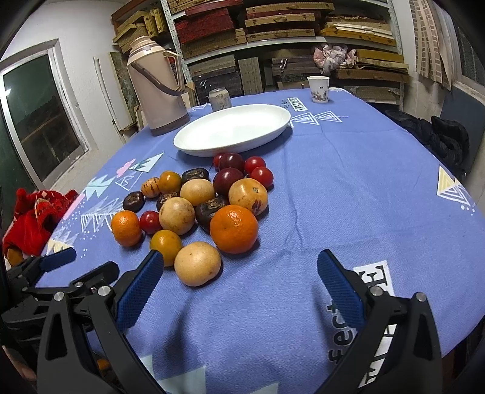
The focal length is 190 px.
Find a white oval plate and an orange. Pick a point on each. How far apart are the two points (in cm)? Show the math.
White oval plate: at (238, 129), depth ≈ 41.8 cm
Orange: at (233, 227), depth ≈ 15.9 cm
Offset across the image ≈ 19.0 cm
Depth offset = 41.8 − 15.9 = 25.9 cm
Distance = √(offset across the image² + depth offset²) = √(19.0² + 25.9²) = 32.1 cm
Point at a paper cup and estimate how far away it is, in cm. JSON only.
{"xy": [319, 84], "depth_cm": 44.5}
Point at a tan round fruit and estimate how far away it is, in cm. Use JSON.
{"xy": [197, 263], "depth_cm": 14.9}
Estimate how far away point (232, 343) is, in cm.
11.1
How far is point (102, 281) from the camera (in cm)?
10.8
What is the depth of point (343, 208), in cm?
18.6
